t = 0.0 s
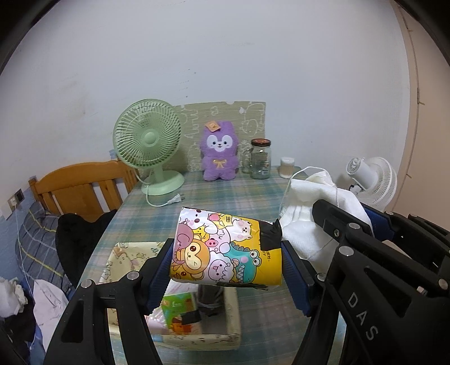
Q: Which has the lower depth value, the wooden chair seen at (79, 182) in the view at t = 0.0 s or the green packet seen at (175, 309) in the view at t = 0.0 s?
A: The green packet
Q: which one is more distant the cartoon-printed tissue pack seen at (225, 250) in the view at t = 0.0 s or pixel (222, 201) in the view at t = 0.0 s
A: Pixel (222, 201) in the view at t = 0.0 s
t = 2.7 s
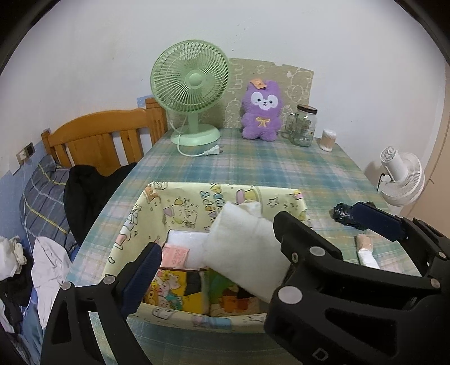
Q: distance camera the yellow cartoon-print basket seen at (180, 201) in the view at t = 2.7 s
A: 217 mm
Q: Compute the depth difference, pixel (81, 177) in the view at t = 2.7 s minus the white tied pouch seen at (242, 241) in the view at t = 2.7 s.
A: 399 mm
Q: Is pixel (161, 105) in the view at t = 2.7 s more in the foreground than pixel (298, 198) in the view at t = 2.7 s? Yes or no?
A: No
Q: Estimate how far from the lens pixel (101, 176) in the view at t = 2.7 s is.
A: 693 mm
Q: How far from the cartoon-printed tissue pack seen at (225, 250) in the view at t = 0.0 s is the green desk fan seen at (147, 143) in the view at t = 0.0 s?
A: 432 mm
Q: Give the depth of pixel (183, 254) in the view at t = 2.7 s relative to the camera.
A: 223 mm
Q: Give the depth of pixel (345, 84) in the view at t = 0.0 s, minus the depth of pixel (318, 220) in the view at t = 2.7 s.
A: 238 mm
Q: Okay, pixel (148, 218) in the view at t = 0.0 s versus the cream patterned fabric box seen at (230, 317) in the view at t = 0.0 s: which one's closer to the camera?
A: The cream patterned fabric box seen at (230, 317) in the view at t = 0.0 s
